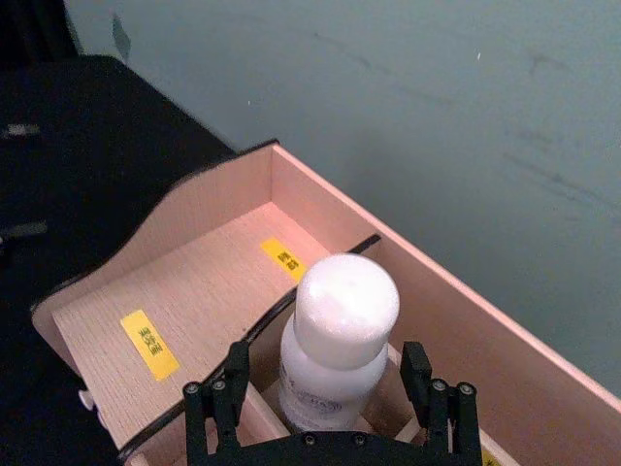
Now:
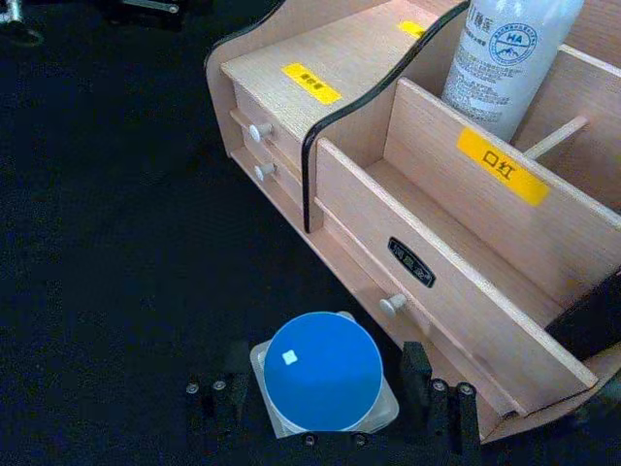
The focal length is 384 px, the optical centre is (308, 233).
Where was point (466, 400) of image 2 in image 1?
on the gripper
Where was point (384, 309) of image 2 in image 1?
out of view
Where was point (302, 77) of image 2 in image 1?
[141, 333]
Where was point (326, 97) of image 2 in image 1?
[162, 368]
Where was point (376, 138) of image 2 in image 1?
hidden
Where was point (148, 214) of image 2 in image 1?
out of view
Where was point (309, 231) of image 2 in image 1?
out of view
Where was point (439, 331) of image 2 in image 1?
out of view
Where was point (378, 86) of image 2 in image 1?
[206, 384]
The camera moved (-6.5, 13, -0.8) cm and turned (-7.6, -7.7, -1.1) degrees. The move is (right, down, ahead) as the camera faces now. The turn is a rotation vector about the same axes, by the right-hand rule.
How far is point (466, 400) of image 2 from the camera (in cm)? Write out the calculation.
Match in image 1: it moves with the camera, so can't triangulate
Depth by eye ~ 12.9 cm
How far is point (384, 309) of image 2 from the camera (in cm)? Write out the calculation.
Match in image 1: out of view, so can't triangulate
Depth by eye ~ 22.3 cm
